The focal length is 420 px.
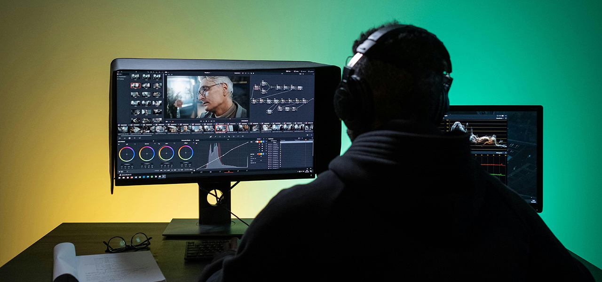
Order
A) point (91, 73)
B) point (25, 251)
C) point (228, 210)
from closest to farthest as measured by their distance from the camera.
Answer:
point (25, 251) < point (228, 210) < point (91, 73)

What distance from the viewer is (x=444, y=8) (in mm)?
2033

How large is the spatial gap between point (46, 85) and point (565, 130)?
243 cm

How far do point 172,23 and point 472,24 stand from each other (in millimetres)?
1425

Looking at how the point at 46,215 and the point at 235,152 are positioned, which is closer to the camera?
the point at 235,152

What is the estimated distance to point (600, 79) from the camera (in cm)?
203

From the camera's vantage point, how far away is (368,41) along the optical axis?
71 centimetres

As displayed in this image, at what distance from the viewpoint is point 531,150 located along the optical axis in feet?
4.65

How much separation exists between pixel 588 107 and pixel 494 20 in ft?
2.01

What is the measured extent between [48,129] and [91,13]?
1.81 feet

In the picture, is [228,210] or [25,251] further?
[228,210]

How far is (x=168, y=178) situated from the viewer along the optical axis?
137 centimetres

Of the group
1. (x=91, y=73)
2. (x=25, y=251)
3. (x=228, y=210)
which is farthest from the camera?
(x=91, y=73)

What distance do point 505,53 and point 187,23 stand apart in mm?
1527

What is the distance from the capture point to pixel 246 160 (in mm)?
1421

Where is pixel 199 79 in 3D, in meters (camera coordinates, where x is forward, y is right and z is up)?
(1.36, -0.32, 0.20)

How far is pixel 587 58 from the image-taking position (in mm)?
2029

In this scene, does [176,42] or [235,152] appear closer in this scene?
[235,152]

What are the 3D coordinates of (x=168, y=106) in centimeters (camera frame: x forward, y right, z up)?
(134, -42, 11)

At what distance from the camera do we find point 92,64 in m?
1.91

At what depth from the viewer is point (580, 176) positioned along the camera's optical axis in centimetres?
205

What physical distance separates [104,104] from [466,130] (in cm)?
155

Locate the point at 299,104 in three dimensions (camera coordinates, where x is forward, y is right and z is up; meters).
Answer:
(1.46, -0.01, 0.13)
